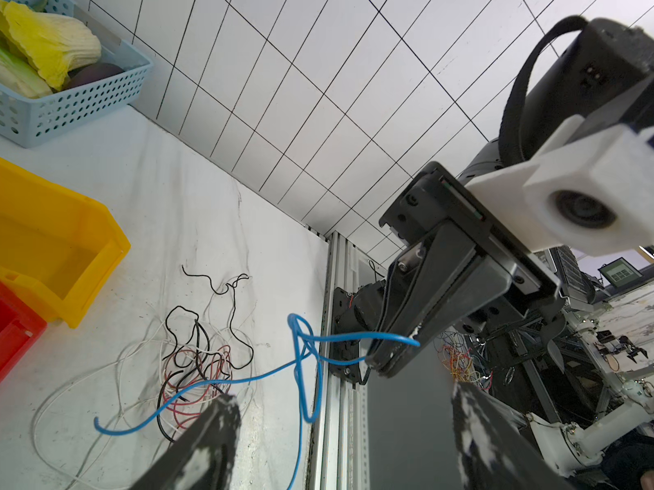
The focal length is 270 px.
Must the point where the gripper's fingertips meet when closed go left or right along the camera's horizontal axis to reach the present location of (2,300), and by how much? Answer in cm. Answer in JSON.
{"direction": "left", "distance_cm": 28.2}

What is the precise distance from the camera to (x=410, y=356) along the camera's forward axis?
0.135m

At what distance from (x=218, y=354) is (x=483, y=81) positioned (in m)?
0.682

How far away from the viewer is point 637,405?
0.704 m

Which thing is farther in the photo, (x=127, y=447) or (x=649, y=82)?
(x=127, y=447)

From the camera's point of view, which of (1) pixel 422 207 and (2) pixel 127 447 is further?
(2) pixel 127 447

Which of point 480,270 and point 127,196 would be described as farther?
point 127,196

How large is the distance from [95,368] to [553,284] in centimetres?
42.7

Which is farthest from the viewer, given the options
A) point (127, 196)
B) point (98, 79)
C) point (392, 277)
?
point (98, 79)

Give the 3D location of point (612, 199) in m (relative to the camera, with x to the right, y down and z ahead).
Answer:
(0.086, -0.013, 0.082)

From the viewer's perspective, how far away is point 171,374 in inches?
13.55

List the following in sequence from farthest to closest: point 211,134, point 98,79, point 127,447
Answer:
1. point 211,134
2. point 98,79
3. point 127,447

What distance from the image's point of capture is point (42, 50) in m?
0.401

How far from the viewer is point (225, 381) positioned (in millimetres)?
379

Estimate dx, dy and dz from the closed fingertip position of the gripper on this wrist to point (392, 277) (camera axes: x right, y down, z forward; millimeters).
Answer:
(39, -32, 72)

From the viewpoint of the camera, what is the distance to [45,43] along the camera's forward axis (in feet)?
1.333

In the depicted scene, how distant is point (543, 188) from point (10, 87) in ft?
1.888

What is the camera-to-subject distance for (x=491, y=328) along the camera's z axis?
0.531ft

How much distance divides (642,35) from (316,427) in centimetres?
52.1

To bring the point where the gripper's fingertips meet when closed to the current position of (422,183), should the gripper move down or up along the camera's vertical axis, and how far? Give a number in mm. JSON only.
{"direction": "up", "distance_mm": 81}

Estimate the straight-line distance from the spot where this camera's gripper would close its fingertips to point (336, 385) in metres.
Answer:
0.455

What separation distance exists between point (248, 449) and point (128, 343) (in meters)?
0.198

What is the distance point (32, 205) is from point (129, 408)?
243 millimetres

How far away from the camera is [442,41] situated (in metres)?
0.527

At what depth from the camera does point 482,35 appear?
0.517 m

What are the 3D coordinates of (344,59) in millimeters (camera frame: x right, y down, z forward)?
(36, -347, 553)

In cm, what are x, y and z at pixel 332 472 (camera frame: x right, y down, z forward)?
(0.9, 32.2, 41.4)
